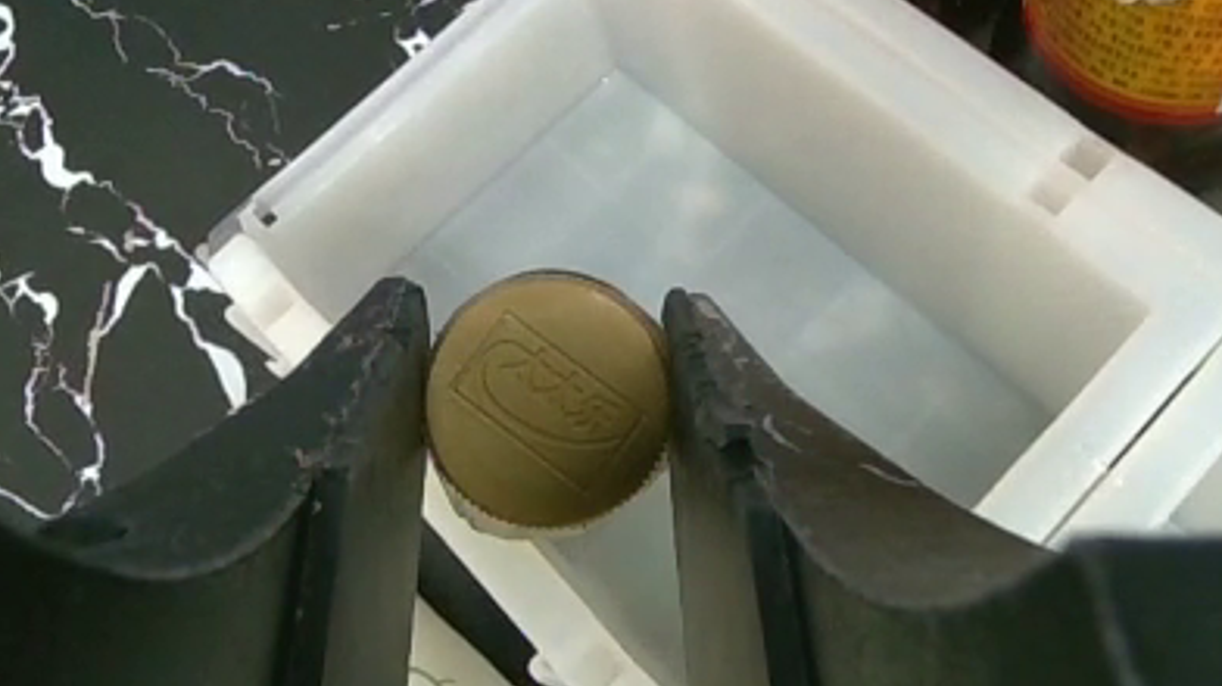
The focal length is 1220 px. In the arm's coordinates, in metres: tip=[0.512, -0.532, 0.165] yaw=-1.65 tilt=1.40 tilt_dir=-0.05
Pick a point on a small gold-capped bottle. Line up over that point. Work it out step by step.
Small gold-capped bottle: pixel (547, 413)
Going straight down, the gripper lands at: (559, 325)
Error right in the picture ≈ 0.001 m
Error up in the picture ≈ -0.015 m
Picture right, in the arm's axes = (cos(yaw), sin(yaw)) = (cos(-1.65), sin(-1.65)) = (-0.079, -0.997)
Picture up, in the arm's axes = (-sin(yaw), cos(yaw)) = (0.997, -0.079)
Move = error right · picture right + error up · picture up = 0.001 · (-0.079, -0.997) + (-0.015) · (0.997, -0.079) = (-0.015, 0.000) m
Goal = tip + move = (0.512, -0.532) + (-0.015, 0.000) = (0.497, -0.532) m
Length of the move = √((-0.015)² + 0.000²) = 0.015 m
Lined up to begin with (within 0.02 m)? 0.015 < 0.02, so yes
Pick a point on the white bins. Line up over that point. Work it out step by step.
White bins: pixel (837, 79)
Going straight down, the gripper lands at: (559, 325)
Error right in the picture ≈ 0.042 m
Error up in the picture ≈ 0.075 m
Picture right, in the arm's axes = (cos(yaw), sin(yaw)) = (cos(-1.65), sin(-1.65)) = (-0.079, -0.997)
Picture up, in the arm's axes = (-sin(yaw), cos(yaw)) = (0.997, -0.079)
Move = error right · picture right + error up · picture up = 0.042 · (-0.079, -0.997) + 0.075 · (0.997, -0.079) = (0.071, -0.048) m
Goal = tip + move = (0.512, -0.532) + (0.071, -0.048) = (0.583, -0.580) m
Length of the move = √(0.071² + (-0.048)²) = 0.086 m
Lined up to begin with (within 0.02 m)? 0.086 ≥ 0.02, so no
